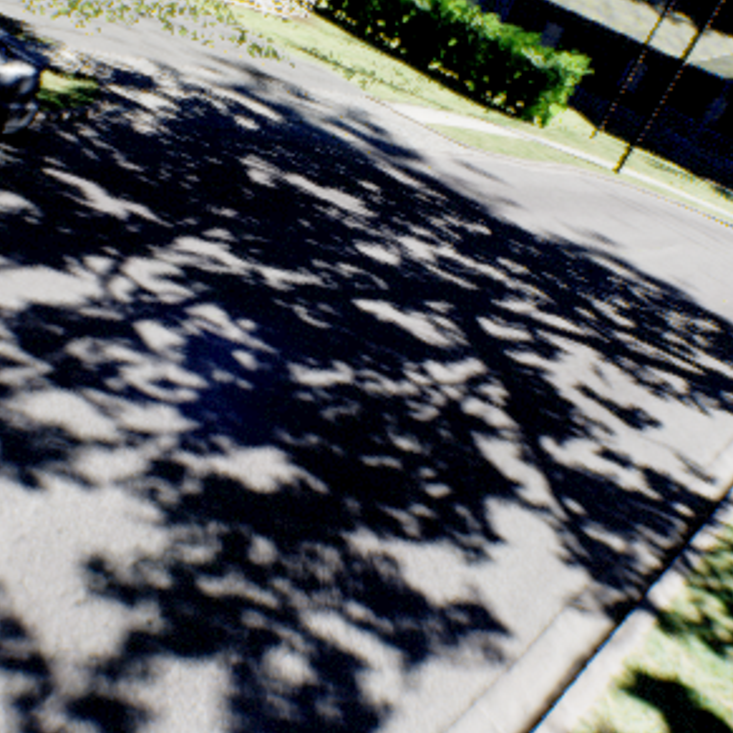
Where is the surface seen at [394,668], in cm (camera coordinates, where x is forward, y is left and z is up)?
(566, -14, -186)

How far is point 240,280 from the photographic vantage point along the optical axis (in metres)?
9.02

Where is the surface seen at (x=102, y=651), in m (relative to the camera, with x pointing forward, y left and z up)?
(4.71, 1.49, -1.53)

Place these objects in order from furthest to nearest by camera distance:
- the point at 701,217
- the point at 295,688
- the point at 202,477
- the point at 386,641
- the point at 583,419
the point at 701,217, the point at 583,419, the point at 202,477, the point at 386,641, the point at 295,688

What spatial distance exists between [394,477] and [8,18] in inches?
460

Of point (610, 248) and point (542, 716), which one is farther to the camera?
point (610, 248)

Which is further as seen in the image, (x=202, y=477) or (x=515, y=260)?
(x=515, y=260)

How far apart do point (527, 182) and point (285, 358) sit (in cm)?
1417

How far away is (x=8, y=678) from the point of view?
4.33 m

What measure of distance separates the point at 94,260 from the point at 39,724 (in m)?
4.81

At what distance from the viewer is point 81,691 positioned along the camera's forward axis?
4.48 metres

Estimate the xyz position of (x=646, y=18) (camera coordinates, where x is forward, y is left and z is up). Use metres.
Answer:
(43.34, -15.40, 19.37)

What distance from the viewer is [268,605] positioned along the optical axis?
5548 mm

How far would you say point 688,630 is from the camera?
7342 millimetres

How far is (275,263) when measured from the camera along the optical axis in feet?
32.2

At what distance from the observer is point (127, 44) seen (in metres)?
15.5

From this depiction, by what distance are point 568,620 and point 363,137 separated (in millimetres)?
12482

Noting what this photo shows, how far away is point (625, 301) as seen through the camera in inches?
599

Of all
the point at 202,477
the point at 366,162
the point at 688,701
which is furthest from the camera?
the point at 366,162

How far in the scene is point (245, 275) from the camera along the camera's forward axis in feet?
30.1

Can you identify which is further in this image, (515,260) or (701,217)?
(701,217)

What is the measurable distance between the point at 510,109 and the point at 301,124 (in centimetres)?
1832

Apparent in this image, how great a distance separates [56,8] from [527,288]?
11.2 metres
